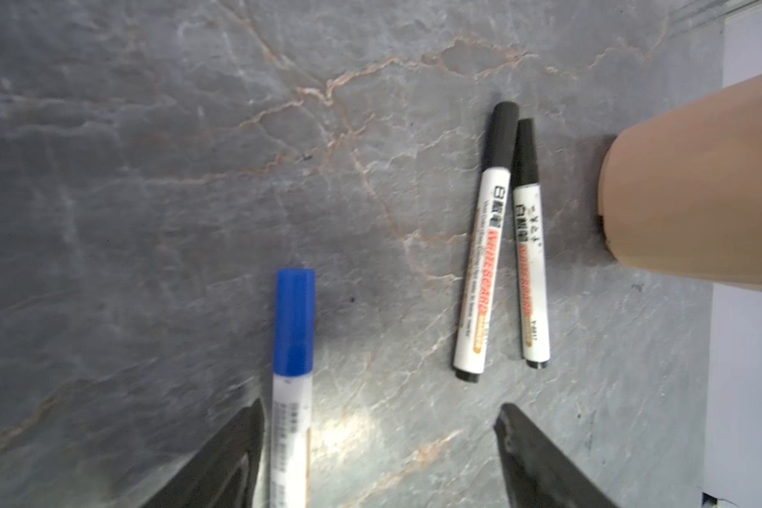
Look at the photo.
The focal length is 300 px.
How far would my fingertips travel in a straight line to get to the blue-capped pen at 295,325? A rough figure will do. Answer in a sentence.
The Euclidean distance from the gripper fingertips to the blue-capped pen at 295,325 is 0.04m.
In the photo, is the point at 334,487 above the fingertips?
No.
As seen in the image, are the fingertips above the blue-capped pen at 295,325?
No.
